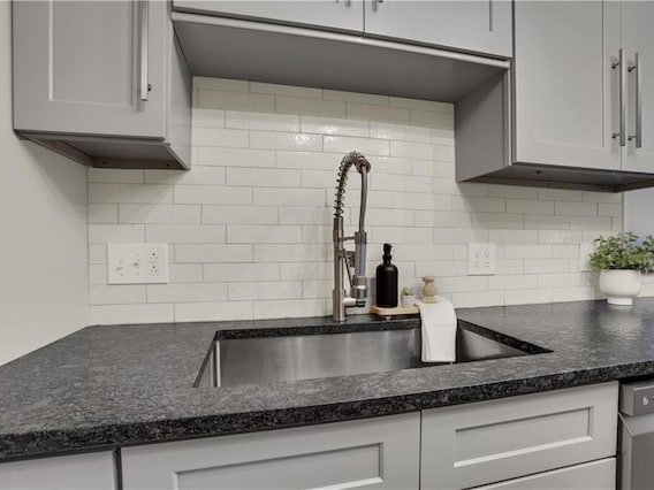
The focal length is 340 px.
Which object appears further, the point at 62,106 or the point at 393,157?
the point at 393,157

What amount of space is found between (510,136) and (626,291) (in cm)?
90

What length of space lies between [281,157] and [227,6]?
1.46 ft

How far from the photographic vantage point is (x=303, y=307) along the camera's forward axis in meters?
1.19

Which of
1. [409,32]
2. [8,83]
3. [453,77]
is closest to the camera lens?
[8,83]

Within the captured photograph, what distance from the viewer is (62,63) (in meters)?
0.78

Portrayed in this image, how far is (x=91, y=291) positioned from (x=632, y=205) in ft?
7.79

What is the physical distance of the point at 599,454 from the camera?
71cm

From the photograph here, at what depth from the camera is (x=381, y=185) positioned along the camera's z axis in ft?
4.10

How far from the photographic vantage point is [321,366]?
1083 mm

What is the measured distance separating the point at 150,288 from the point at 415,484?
3.02ft

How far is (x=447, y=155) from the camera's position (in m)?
1.32

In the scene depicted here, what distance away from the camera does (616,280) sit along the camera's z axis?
4.47ft

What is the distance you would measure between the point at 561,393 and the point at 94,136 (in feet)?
3.82

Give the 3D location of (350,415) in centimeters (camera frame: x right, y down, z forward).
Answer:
(4, 28, 56)

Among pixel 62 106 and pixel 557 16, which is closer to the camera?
pixel 62 106

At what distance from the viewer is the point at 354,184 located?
4.01 feet

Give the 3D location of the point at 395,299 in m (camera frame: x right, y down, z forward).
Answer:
(0.24, 0.19, 1.19)

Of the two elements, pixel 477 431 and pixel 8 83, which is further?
pixel 8 83

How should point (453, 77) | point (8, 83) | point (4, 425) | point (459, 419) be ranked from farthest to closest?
point (453, 77) > point (8, 83) > point (459, 419) > point (4, 425)

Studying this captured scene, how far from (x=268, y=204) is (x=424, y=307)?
634 mm

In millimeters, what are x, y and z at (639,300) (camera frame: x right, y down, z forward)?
(1448, 259, 1505)

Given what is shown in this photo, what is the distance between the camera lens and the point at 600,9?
1106 millimetres
